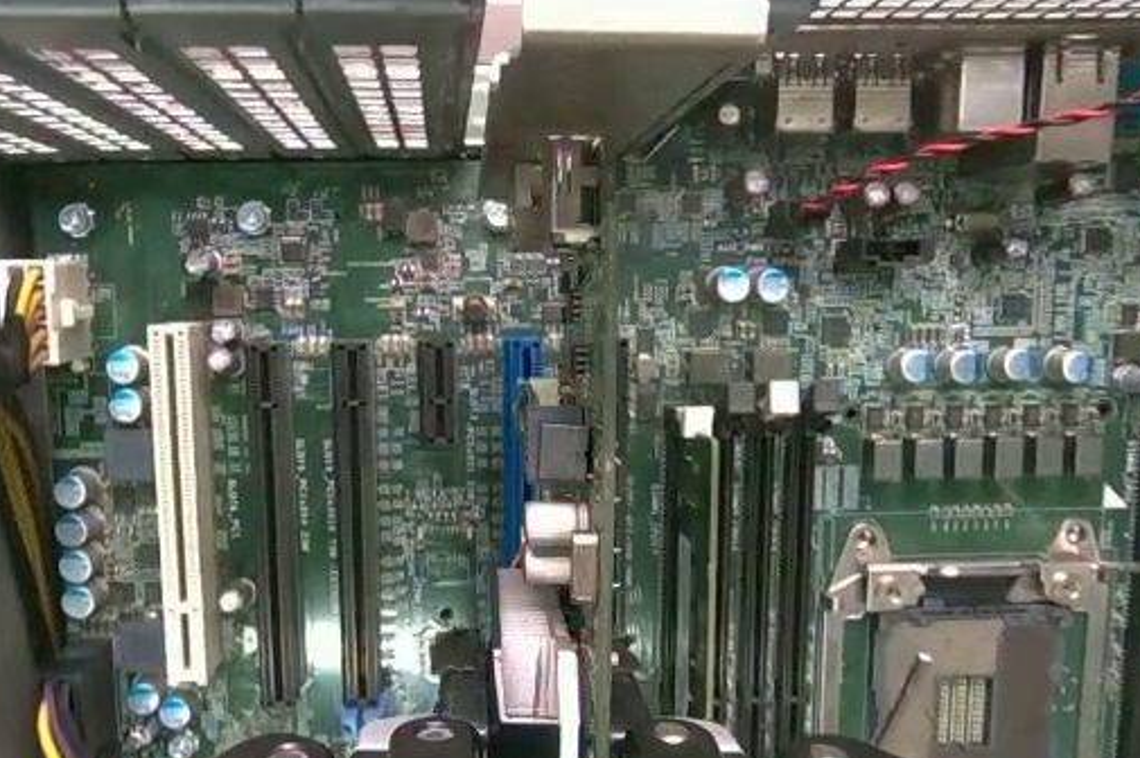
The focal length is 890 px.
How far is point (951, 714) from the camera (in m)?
0.232
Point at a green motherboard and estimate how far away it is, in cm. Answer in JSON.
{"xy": [330, 285], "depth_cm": 21.5}
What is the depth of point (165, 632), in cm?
20.9
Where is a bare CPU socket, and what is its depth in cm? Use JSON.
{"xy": [960, 677], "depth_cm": 23.1}
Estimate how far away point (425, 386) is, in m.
0.209
